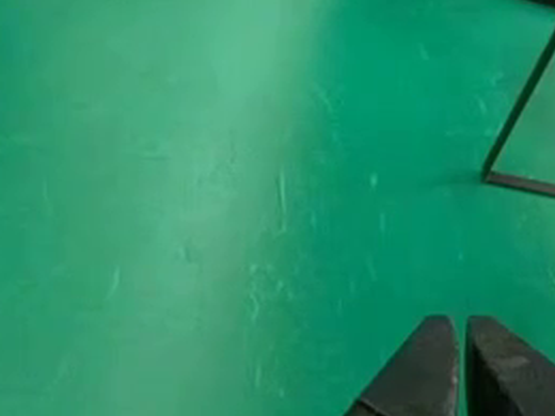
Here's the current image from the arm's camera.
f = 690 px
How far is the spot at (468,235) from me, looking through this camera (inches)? 15.8 in
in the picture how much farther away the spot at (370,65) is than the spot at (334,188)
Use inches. 3.2 in
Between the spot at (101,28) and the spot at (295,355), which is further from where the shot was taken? the spot at (101,28)
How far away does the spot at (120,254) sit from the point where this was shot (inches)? 14.2 in
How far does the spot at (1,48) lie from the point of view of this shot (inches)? 17.5 in
